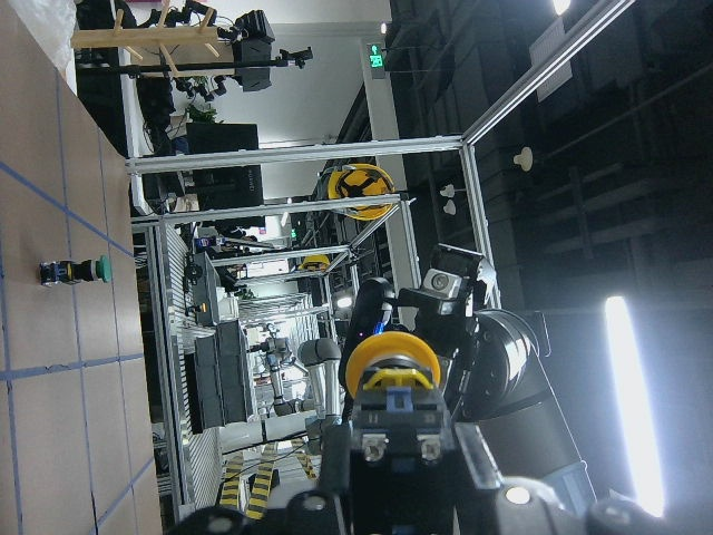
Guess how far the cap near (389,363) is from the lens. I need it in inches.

7.3 in.

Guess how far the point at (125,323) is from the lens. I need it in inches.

42.9 in.

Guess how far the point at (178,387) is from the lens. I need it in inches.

70.2 in.

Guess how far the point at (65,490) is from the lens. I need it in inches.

26.3 in.

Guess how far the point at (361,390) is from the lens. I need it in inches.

6.7 in.

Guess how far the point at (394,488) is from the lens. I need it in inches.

4.9 in.

